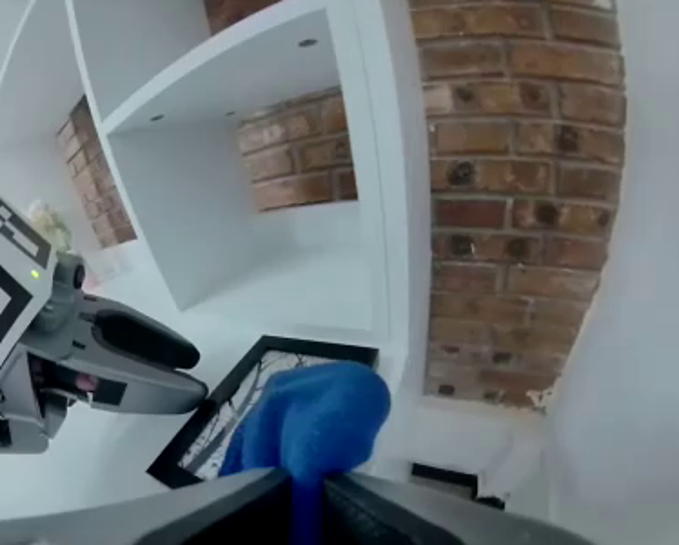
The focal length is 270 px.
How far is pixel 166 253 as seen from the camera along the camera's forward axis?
0.995ft

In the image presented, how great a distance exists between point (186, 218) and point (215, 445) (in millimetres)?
295

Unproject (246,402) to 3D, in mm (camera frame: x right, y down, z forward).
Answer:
(-67, 92, 174)

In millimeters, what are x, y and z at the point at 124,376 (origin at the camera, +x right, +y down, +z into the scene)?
(-126, 56, 123)

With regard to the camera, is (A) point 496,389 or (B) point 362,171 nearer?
(B) point 362,171

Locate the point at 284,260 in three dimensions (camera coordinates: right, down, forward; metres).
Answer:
(-0.086, -0.020, 0.426)

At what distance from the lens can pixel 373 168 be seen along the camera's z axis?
0.562 ft

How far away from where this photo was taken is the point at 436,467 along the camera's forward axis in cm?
65.3

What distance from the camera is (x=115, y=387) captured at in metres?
0.120

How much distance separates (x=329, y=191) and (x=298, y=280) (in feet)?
0.760

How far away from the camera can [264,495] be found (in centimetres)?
6.8

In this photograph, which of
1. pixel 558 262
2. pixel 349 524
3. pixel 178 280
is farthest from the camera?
pixel 558 262

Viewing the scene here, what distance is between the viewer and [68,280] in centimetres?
12.9

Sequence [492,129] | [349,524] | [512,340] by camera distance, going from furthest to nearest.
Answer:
[512,340]
[492,129]
[349,524]

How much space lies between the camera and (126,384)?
4.88 inches

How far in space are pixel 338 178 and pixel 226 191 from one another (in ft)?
0.655

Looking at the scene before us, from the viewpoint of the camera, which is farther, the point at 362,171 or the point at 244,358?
the point at 244,358

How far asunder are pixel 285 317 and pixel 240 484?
20.8 cm

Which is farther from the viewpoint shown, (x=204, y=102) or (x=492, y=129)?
(x=492, y=129)

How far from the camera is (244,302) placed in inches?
12.60

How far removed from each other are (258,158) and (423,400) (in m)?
0.676

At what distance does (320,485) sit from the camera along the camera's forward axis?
0.084 m

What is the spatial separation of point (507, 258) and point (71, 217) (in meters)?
1.122
